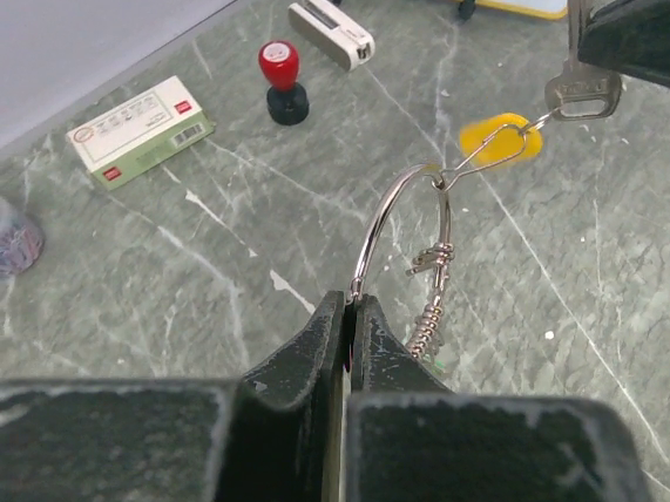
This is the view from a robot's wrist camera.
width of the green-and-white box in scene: 2.5 in
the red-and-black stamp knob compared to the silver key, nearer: The silver key
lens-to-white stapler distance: 18.8 in
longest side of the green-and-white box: 4.3 in
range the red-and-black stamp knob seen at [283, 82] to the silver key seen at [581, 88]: 12.2 in
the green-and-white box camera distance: 16.1 in
